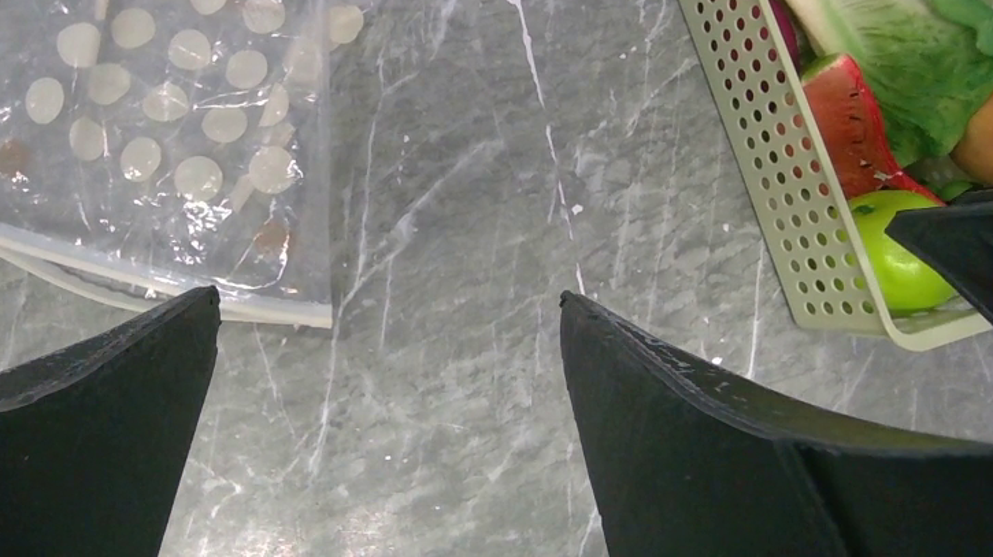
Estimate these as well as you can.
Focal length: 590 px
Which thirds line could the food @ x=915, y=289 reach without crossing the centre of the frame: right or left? right
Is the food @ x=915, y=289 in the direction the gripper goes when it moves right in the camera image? yes
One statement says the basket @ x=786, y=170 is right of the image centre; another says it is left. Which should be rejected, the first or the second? the second
